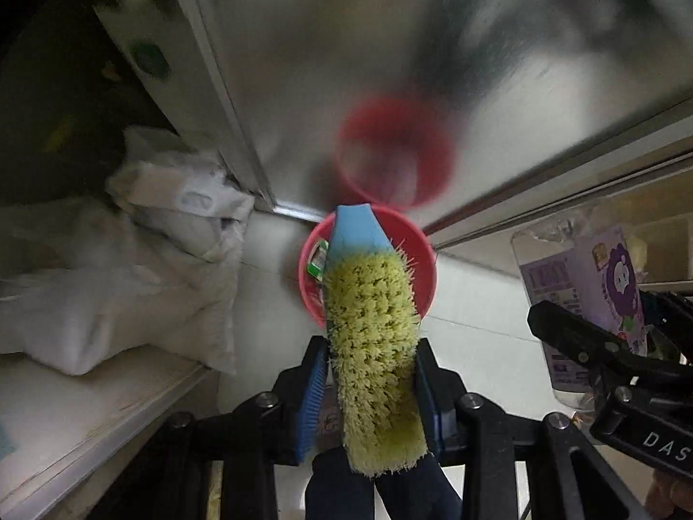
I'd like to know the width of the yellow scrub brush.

about 33 mm

